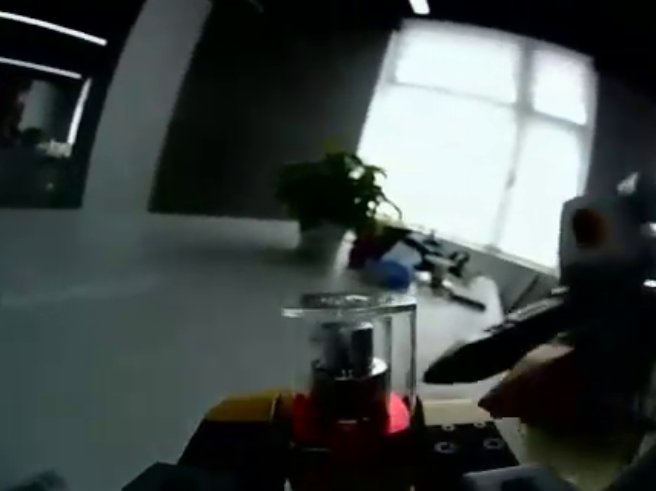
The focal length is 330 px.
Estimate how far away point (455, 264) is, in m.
1.290
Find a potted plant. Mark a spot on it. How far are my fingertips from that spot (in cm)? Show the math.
Where the fingertips would meet: pixel (331, 381), depth: about 12.4 cm
Potted plant: pixel (334, 195), depth: about 94.3 cm
Ahead = object depth - fingertip depth = 94.3 - 12.4 = 81.9 cm
Right of the fingertips: about -0.7 cm
Down from the fingertips: about -22.6 cm
Distance = sqrt(ahead^2 + right^2 + down^2) = sqrt(81.9^2 + (-0.7)^2 + (-22.6)^2) = 85.0 cm
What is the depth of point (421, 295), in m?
0.886
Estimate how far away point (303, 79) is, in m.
2.440
